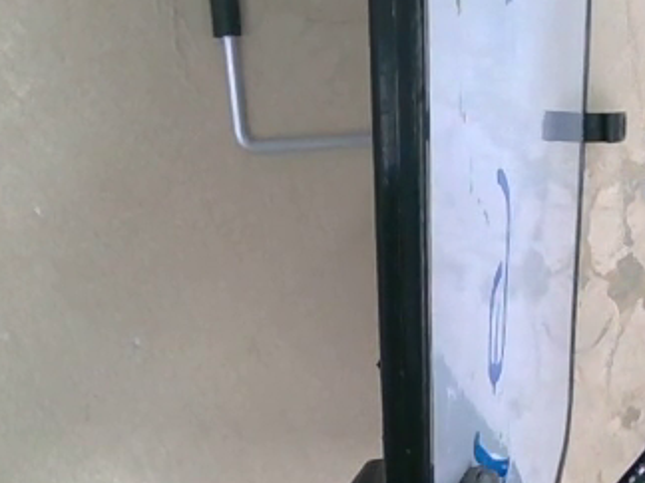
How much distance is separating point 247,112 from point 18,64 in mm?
77

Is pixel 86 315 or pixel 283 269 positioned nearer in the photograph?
pixel 86 315

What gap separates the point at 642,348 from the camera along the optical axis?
0.43 m

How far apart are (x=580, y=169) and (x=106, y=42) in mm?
192

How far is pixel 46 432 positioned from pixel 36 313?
0.147 ft

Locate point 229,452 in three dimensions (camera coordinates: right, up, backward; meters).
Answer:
(-0.037, -0.086, -0.354)

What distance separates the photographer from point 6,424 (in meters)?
0.32

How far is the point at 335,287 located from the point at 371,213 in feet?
0.11

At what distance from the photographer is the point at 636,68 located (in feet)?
1.32

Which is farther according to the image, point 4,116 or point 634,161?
point 634,161

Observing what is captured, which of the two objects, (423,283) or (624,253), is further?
(624,253)

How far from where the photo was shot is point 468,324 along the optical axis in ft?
0.42

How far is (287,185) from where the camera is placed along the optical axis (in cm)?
34.8

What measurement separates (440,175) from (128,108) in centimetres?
23.3

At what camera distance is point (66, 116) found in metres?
0.32

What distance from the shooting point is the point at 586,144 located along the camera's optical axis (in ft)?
1.31

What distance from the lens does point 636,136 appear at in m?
0.41

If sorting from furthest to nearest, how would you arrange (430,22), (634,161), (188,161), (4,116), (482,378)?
(634,161) → (188,161) → (4,116) → (482,378) → (430,22)

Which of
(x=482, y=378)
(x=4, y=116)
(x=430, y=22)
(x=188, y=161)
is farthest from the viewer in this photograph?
(x=188, y=161)

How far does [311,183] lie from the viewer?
1.151 ft

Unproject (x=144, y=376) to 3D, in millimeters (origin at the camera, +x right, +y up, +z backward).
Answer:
(-66, -52, -338)

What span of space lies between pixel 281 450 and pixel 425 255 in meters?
0.27

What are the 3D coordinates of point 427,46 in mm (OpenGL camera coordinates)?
(12, 22, -98)
